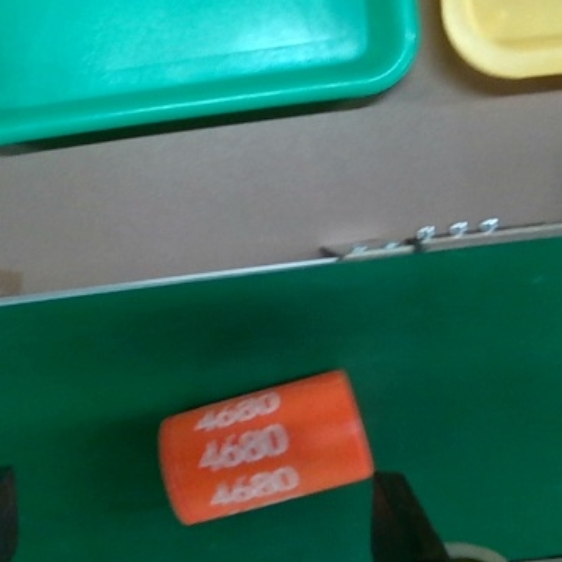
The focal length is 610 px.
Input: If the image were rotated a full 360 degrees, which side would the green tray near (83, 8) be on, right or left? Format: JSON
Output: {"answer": "left"}
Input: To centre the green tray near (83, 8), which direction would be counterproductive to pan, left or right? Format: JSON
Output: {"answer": "right"}
